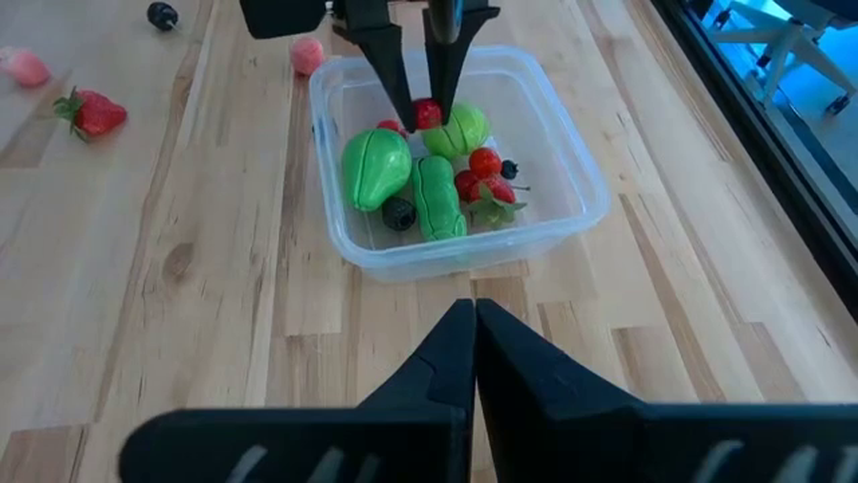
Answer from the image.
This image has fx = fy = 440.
(1) In this image, is the dark berry located at (397, 209) narrower than 6 cm? Yes or no?
Solution: Yes.
(2) What's the z-distance of the dark berry located at (397, 209) from the camera (centimeters)?
Solution: It's roughly 31.4 cm from the lens.
(3) What's the camera's distance to the pale pink fruit located at (22, 65) (centimeters)?
Solution: I'd say 35.3 cm.
(4) What's the range from the camera to the toy produce located at (377, 154) (centimeters)?
Solution: It's roughly 30.3 cm from the lens.
